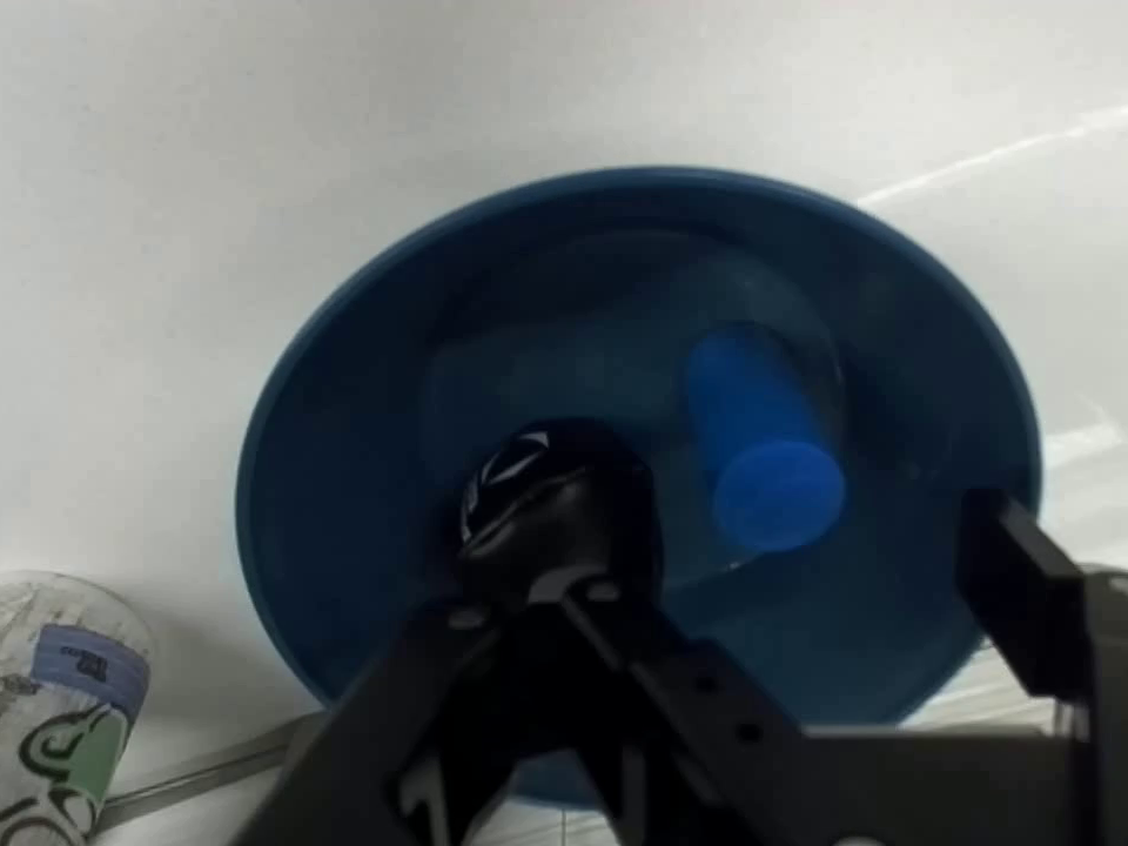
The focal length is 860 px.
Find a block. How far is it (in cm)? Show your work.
Location: (774, 470)
Endpoints: (700, 451), (818, 423)
Size in the image = √((818 - 700)² + (451 - 423)²) = 121 px
Physical size ≈ 2.8 cm
Distance = focal length × physical size / size in the image = 860 × 2.8 / 121 = 19.9 cm
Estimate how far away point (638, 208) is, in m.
0.209
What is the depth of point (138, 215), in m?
0.207
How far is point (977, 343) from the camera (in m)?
0.181
